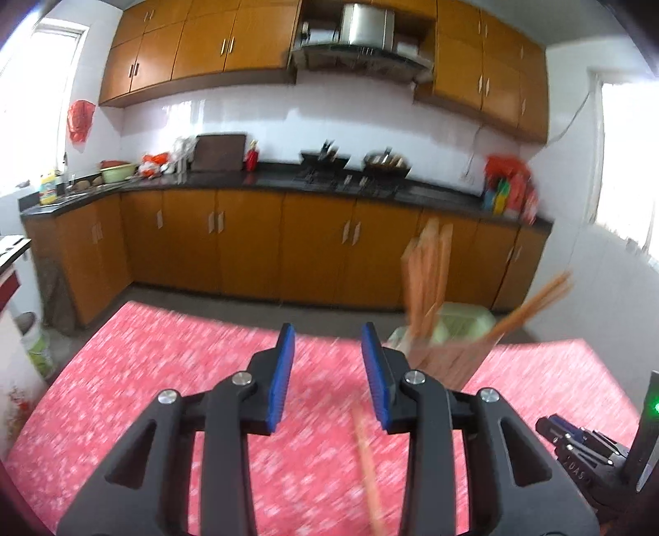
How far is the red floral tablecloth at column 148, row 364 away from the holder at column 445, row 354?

1.4 feet

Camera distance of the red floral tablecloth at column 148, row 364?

1.0 feet

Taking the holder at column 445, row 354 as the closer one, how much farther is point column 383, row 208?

3.5 feet

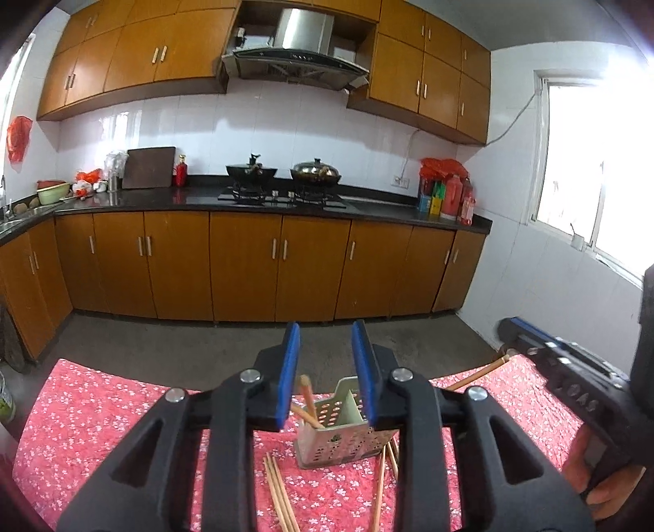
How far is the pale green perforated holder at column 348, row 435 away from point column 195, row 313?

4.5 feet

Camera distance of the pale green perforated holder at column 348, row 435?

0.8 feet

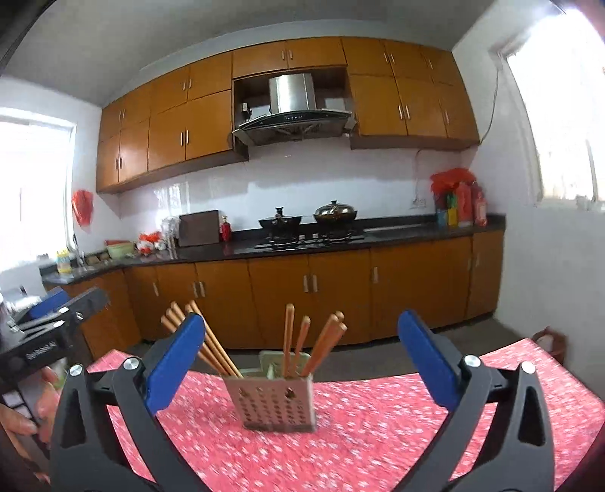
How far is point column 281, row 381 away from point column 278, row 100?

5.9 feet

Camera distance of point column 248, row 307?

4.9 feet

